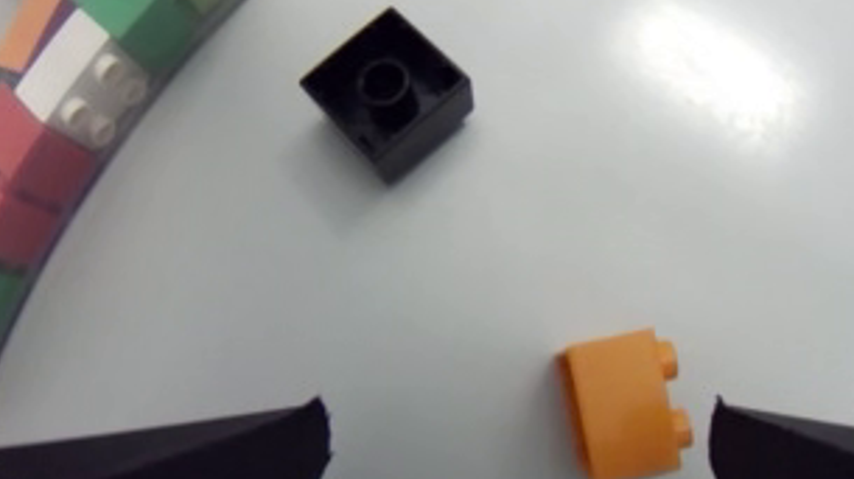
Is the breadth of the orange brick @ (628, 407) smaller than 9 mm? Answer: no
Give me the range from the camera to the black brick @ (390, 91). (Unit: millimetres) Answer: Depth: 164 mm.
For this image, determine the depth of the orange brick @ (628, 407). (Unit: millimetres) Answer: Somewhere near 128 mm.
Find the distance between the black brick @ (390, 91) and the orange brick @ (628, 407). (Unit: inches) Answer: 4.0 in
